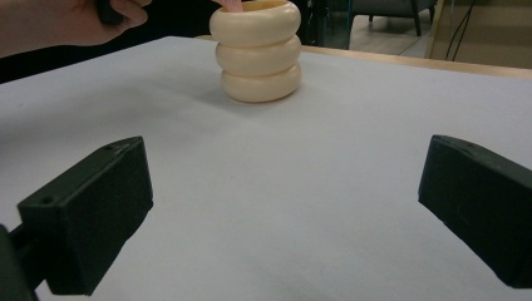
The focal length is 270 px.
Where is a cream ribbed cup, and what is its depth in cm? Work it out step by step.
Pixel: (256, 53)
Opposite edges: (215, 51), (300, 51)
Apparent size = 300 - 215 = 85 px
Actual size ≈ 9.9 cm
Depth = focal length * actual size / apparent size = 270 * 9.9 / 85 = 31.4 cm
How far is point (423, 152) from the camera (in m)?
0.220
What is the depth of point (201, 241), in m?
0.173
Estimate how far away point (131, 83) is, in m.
0.432
